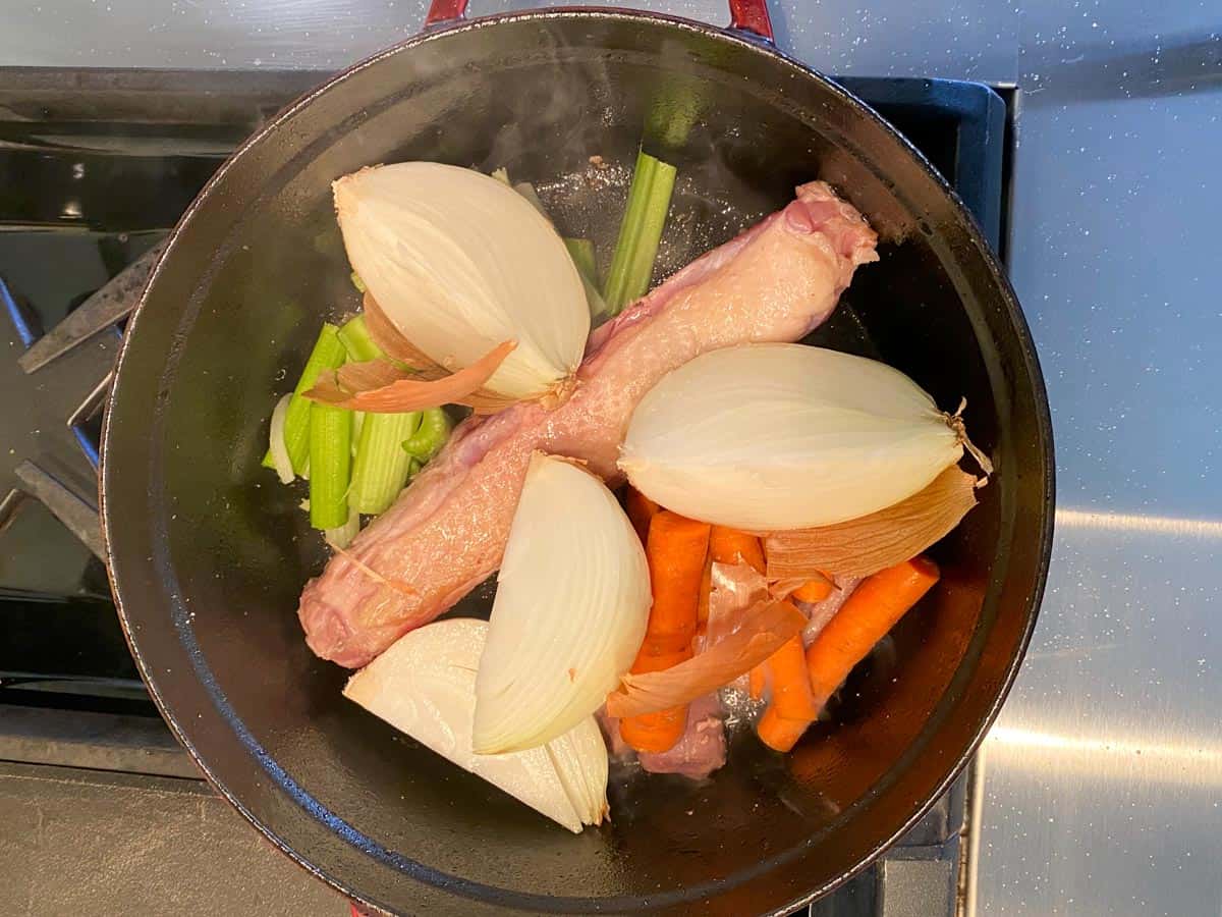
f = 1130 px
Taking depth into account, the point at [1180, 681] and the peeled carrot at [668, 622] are 0.178 meters apart.
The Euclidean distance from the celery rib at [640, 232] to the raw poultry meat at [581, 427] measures 0.063 meters.
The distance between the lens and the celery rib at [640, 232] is 0.337 meters.
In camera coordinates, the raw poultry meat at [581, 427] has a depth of 0.322 meters.
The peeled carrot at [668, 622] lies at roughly 0.318 meters from the camera.
